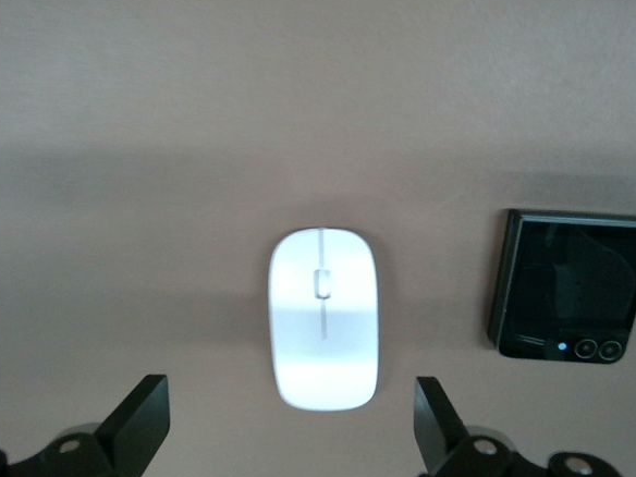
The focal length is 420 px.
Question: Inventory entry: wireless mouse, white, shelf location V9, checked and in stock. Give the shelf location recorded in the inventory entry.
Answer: V9

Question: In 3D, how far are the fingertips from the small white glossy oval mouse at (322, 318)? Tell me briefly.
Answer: Estimated at 6.3cm.

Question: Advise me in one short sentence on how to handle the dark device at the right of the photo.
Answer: Hold it by its edges and avoid pressing on or scratching its glossy black face.

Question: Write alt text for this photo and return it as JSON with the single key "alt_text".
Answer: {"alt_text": "A white computer mouse and a glossy black device on a plain greyish-beige surface, with black gripper fingers at the bottom edge."}

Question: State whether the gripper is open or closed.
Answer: Open

